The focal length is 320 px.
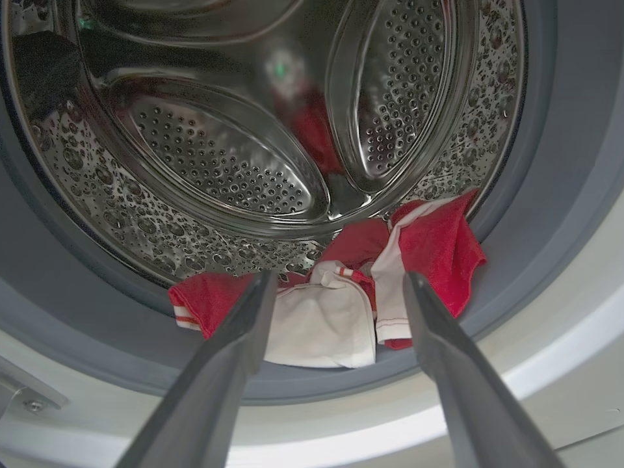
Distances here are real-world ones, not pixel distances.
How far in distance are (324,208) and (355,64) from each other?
0.706 feet

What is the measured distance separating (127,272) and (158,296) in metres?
0.03

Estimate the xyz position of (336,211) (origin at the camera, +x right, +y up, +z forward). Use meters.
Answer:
(0.039, 0.034, 0.515)

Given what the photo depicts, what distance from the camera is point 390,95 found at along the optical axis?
1.401 feet

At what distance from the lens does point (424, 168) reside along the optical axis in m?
0.45

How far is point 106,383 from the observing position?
182mm

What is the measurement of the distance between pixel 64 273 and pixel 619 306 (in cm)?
33.4

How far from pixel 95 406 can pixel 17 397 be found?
0.124 ft

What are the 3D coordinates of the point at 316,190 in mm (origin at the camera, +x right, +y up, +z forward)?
(6, 65, 495)

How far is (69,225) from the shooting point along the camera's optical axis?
0.19 meters

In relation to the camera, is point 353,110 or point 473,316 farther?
point 353,110

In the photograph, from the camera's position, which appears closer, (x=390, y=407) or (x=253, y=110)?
(x=390, y=407)

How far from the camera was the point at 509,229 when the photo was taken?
0.19 m

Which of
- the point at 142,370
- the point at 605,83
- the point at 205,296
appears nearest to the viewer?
the point at 605,83

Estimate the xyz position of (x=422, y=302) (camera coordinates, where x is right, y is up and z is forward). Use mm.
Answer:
(30, -19, 84)

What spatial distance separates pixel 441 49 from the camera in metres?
0.38

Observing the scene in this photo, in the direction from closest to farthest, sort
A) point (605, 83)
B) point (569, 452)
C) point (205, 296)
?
point (605, 83)
point (205, 296)
point (569, 452)

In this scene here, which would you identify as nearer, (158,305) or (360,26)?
(158,305)

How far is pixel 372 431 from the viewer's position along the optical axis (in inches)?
9.98

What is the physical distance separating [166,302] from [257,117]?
0.28 meters

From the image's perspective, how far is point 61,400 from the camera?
18.4 cm

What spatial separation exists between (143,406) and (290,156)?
0.34 m

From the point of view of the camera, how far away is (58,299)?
6.22 inches
